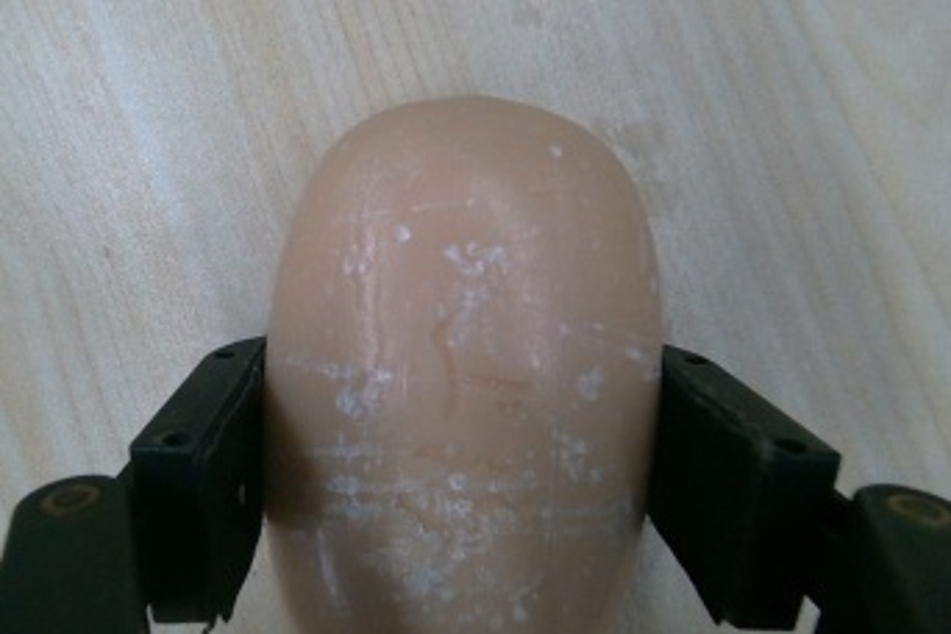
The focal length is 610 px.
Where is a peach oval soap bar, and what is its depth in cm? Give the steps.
Location: (468, 323)
Edges: (268, 382), (654, 382)
Span in pixels = 654 − 268 = 386 px
Physical span ≈ 4.7 cm
Depth = focal length × physical span ÷ span in pixels = 610 × 4.7 ÷ 386 = 7.4 cm
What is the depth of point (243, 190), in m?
0.105
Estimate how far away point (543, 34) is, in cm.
10.2
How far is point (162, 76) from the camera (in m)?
0.103
